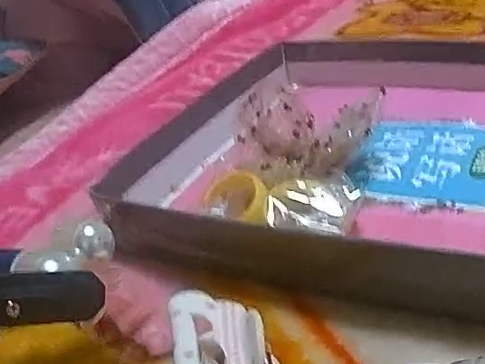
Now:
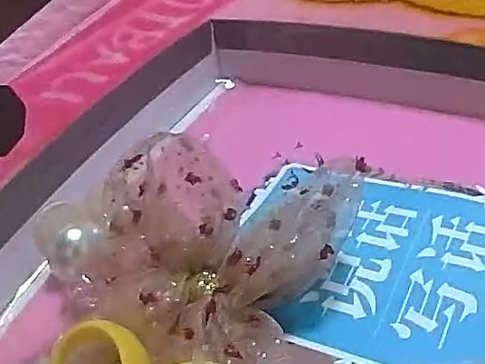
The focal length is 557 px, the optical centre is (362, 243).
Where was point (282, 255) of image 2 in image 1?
[345, 138]
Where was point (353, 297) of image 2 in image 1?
[386, 170]
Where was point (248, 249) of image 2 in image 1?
[325, 138]
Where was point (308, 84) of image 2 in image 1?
[350, 80]
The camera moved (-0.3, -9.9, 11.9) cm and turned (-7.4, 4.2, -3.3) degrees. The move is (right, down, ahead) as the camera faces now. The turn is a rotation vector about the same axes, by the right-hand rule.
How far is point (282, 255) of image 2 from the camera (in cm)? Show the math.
Match in image 1: (345, 138)
Lens distortion: small
With the camera's turn undone = (345, 138) rotated by (7.4, -4.2, 3.3) degrees = (311, 58)
Parallax in y = 58 - 255 = -197 px
Pixels from centre = 58 - 243 = -185 px
Depth = (focal length · move down - pixels from centre · move ahead) / parallax = (557 · (-9.9) - (-185) · 11.9) / (-197) = (-5514.3 - (-2201.5)) / (-197) = -3312.8 / (-197) = 16.8 cm
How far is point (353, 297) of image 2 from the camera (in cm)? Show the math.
Match in image 1: (386, 170)
Lens distortion: small
With the camera's turn undone = (386, 170) rotated by (7.4, -4.2, 3.3) degrees = (352, 96)
Parallax in y = 96 - 297 = -201 px
Pixels from centre = 96 - 243 = -147 px
Depth = (focal length · move down - pixels from centre · move ahead) / parallax = (557 · (-9.9) - (-147) · 11.9) / (-201) = (-5514.3 - (-1749.3)) / (-201) = -3765 / (-201) = 18.7 cm
